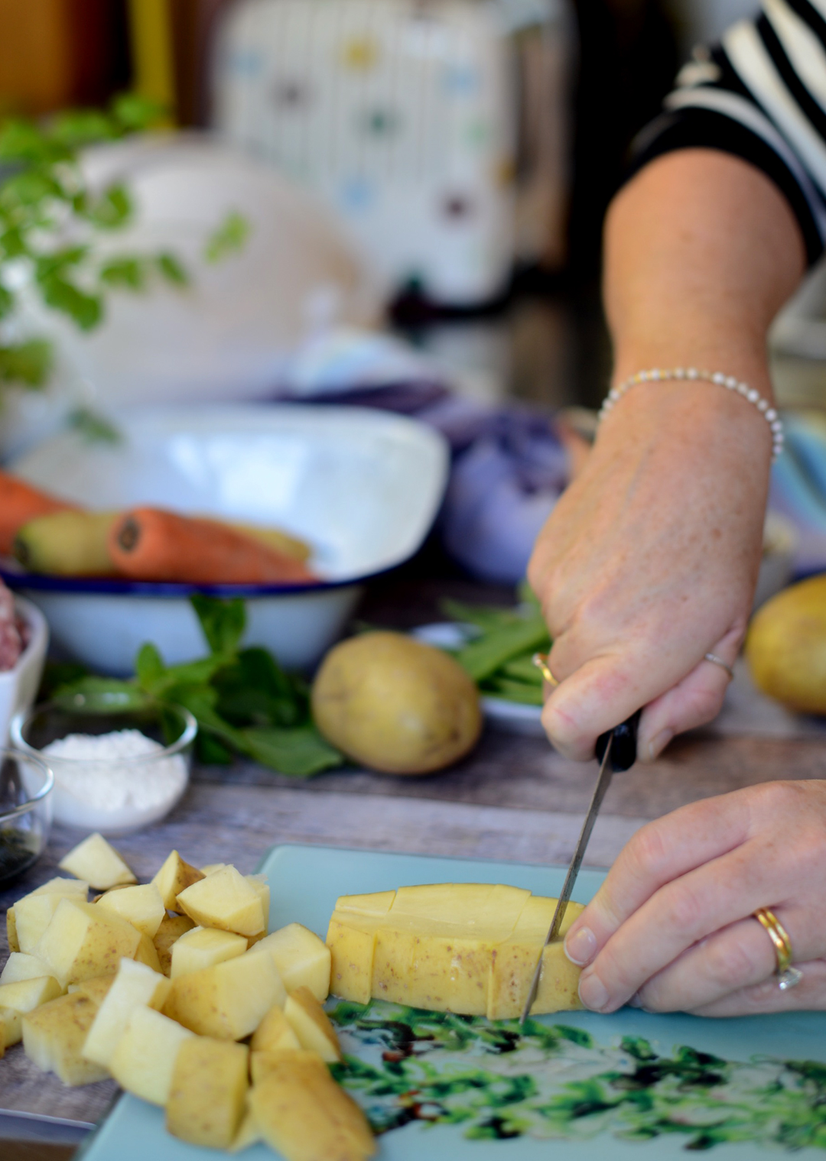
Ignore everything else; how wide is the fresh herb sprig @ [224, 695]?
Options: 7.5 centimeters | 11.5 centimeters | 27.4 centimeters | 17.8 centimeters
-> 7.5 centimeters
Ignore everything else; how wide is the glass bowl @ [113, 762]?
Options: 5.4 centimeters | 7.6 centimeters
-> 7.6 centimeters
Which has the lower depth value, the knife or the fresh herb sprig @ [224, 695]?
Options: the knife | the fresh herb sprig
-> the knife
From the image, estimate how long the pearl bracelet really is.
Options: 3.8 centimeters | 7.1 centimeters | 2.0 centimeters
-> 7.1 centimeters
